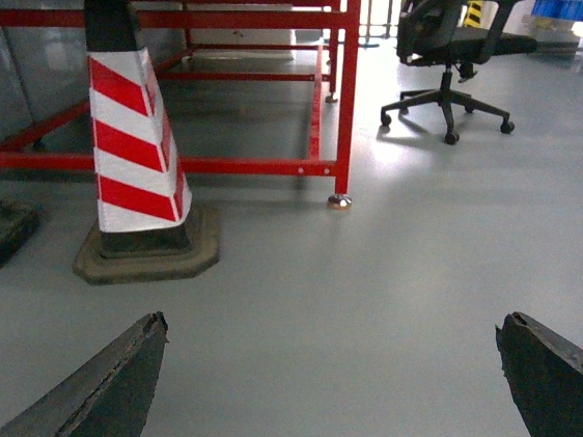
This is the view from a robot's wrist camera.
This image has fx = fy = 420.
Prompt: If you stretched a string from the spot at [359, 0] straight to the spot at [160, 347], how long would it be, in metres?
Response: ~1.128m.

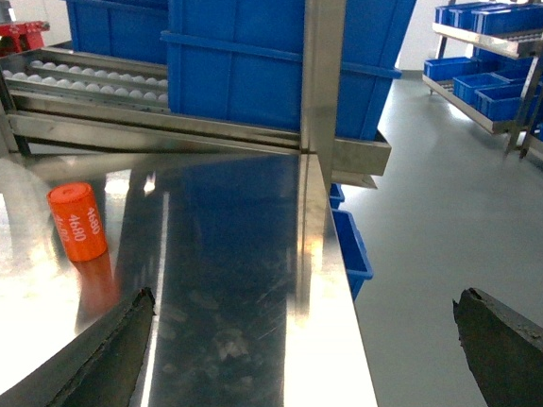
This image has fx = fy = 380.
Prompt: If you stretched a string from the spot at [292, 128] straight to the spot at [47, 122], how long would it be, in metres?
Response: ~0.490m.

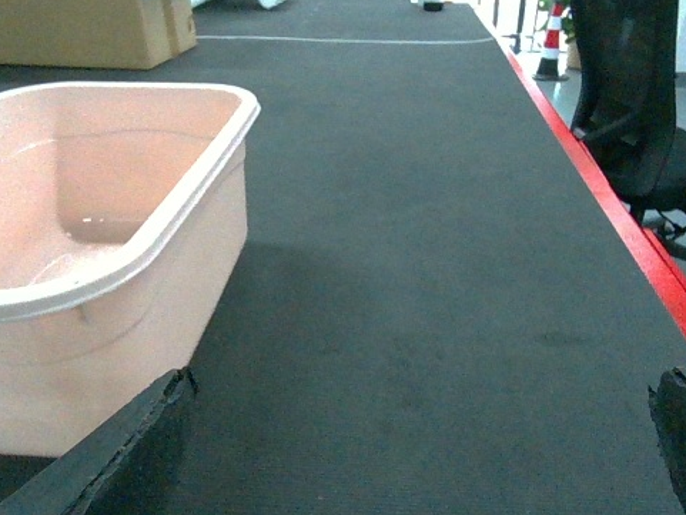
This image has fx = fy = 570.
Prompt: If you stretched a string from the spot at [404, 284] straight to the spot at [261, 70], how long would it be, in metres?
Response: ~0.815m.

